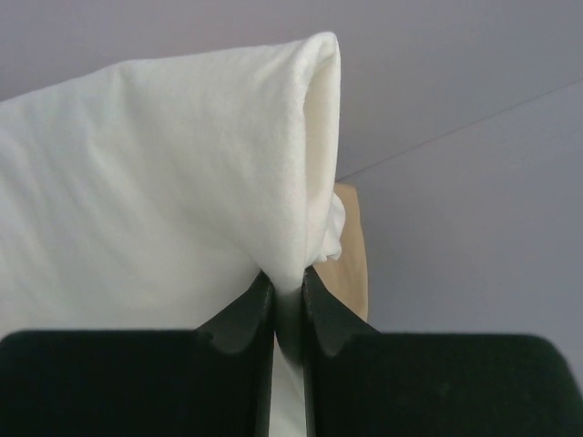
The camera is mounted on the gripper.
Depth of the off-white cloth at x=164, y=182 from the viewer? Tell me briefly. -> Roughly 16.0 centimetres.
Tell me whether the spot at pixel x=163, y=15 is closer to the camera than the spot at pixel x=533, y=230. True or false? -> true
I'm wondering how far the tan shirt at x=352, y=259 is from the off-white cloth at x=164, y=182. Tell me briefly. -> approx 24.2 centimetres
